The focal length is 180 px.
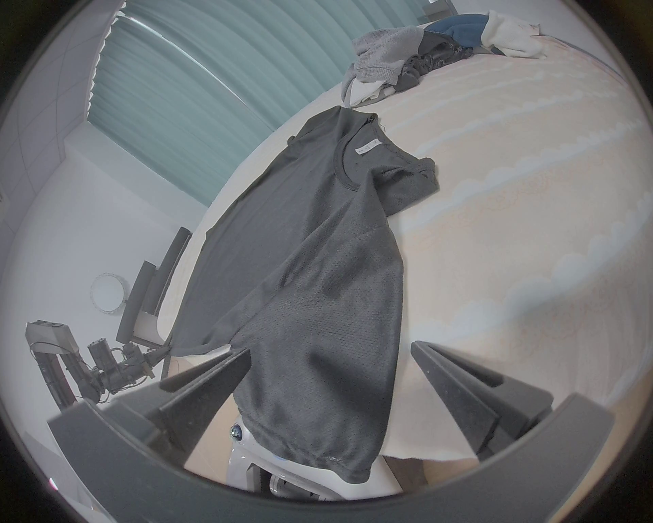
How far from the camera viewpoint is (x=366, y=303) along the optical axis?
0.107 meters

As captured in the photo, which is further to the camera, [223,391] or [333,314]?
[333,314]

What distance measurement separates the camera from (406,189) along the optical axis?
0.414 ft

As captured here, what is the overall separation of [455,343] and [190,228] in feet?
9.245

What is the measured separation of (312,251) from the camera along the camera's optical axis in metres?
0.153

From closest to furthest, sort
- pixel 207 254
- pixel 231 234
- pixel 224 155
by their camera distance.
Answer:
1. pixel 231 234
2. pixel 207 254
3. pixel 224 155

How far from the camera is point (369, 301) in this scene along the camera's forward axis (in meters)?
0.107

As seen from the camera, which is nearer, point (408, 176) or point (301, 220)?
point (408, 176)

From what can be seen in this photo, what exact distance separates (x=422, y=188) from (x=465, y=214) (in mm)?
39

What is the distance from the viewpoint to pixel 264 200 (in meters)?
0.319

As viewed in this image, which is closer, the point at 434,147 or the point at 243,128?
the point at 434,147

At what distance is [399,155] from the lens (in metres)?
0.150

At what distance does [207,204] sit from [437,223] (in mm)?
2950

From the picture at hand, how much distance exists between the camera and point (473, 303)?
2.78 inches

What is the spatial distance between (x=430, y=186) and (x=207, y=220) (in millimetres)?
1019

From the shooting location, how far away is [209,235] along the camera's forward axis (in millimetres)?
523

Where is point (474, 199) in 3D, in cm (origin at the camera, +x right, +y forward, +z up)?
(9.7, 9.0, 4.0)

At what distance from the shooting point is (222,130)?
135.5 cm

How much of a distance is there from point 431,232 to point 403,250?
0.022 metres

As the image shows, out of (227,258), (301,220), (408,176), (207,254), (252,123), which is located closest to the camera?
(408,176)

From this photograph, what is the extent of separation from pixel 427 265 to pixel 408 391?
0.069 m

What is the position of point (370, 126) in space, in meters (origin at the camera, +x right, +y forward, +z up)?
(0.064, 0.212, 0.193)

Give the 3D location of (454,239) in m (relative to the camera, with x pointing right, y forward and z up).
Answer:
(0.076, 0.090, 0.013)
